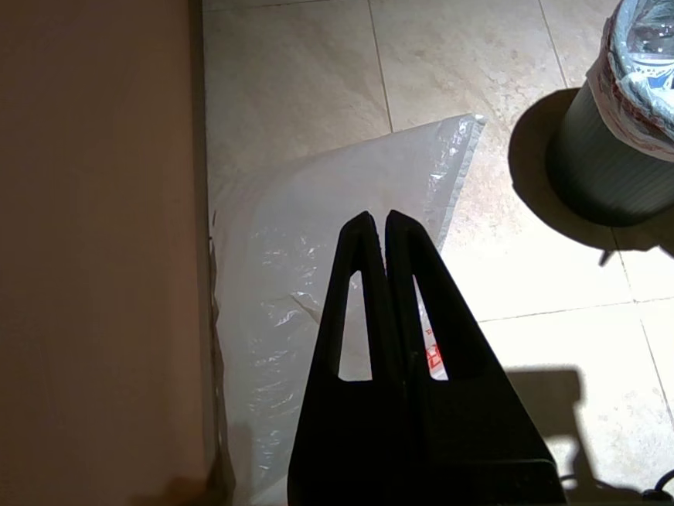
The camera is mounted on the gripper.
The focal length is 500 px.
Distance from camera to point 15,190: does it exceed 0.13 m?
yes
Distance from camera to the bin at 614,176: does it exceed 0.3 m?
yes
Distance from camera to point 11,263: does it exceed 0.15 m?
yes
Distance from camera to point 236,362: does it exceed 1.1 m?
no
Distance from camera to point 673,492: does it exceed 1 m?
no
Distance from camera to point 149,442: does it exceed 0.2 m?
yes
